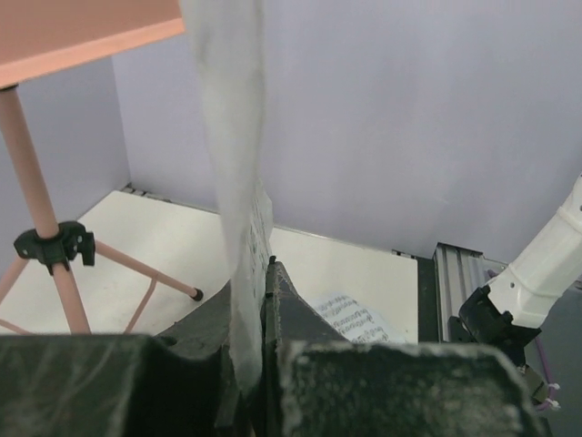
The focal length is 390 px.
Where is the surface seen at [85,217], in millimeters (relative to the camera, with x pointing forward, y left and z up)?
(823, 438, 3)

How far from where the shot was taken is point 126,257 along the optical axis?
1.555 ft

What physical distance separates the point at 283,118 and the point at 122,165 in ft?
1.37

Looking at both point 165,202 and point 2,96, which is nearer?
point 2,96

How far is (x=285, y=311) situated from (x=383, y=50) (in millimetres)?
683

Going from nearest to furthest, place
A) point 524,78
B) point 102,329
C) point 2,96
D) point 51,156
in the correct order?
point 2,96 < point 102,329 < point 524,78 < point 51,156

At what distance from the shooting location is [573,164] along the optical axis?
70.6 cm

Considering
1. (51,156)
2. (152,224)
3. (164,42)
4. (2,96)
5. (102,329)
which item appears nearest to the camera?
(2,96)

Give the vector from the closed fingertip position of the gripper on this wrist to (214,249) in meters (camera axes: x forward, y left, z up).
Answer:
(0.631, 0.144, -0.044)

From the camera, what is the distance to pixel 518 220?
786mm

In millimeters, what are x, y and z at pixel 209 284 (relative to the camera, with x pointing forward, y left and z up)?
(702, 147, -119)

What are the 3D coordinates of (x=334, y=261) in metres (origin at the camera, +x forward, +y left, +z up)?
(0.784, -0.085, -0.086)

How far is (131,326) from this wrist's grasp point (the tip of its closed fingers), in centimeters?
53.7

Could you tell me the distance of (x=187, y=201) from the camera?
0.96m

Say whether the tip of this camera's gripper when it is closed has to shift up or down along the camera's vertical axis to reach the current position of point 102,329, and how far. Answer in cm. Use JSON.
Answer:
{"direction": "down", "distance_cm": 15.4}

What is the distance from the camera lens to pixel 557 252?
45.1 cm

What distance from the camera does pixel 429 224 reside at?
32.93 inches

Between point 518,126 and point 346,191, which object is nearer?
point 518,126

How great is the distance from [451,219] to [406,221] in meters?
0.09

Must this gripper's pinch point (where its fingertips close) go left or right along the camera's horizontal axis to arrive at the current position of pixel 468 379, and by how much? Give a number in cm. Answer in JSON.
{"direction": "right", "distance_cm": 2.4}

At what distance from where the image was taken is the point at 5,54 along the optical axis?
24.0 centimetres

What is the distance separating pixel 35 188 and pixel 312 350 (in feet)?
1.24

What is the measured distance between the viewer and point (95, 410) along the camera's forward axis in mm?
29

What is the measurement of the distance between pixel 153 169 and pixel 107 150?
0.11 metres

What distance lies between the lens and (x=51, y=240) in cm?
35.8

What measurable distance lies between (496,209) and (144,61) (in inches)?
30.19

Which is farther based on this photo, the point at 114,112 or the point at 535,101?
the point at 114,112
